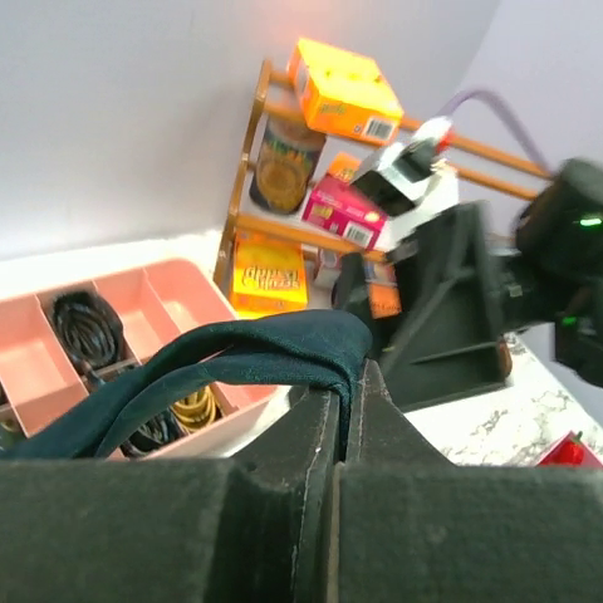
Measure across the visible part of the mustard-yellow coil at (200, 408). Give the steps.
True span ~ 4.5 cm
Endpoints: (179, 420), (216, 400)
Span in the image = sqrt((216 - 179)**2 + (420 - 400)**2) = 42 px
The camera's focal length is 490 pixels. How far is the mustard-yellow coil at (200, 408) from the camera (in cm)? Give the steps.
Distance from the camera = focal length * true span / span in the image = 490 * 4.5 / 42 = 52.5 cm
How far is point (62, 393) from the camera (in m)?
0.488
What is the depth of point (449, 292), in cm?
25.8
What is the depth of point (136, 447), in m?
0.483
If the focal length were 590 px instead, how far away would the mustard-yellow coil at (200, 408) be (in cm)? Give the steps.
Distance from the camera = focal length * true span / span in the image = 590 * 4.5 / 42 = 63.2 cm
